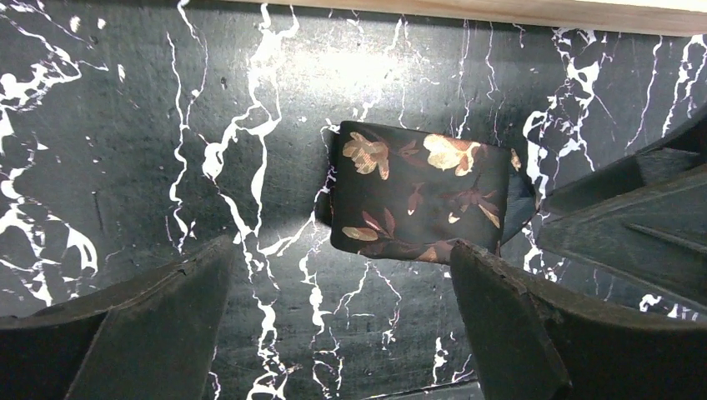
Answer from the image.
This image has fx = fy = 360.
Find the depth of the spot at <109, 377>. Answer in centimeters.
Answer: 7.2cm
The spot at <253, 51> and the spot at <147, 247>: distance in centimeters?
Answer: 12.9cm
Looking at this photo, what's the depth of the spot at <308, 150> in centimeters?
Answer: 22.0cm
